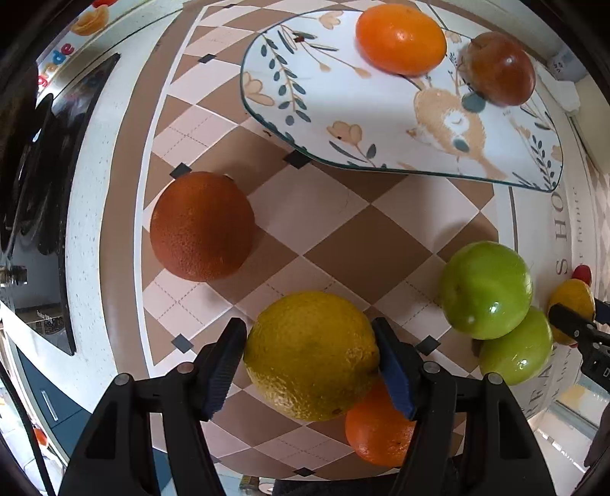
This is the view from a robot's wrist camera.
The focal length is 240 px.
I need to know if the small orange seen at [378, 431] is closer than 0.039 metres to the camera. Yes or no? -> no
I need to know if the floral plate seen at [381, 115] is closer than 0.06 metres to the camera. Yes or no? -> no
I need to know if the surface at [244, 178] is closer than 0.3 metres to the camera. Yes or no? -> yes
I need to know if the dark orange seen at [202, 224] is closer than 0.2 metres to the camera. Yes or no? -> yes
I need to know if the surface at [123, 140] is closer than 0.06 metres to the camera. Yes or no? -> no
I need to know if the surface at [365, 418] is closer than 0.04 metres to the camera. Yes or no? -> no
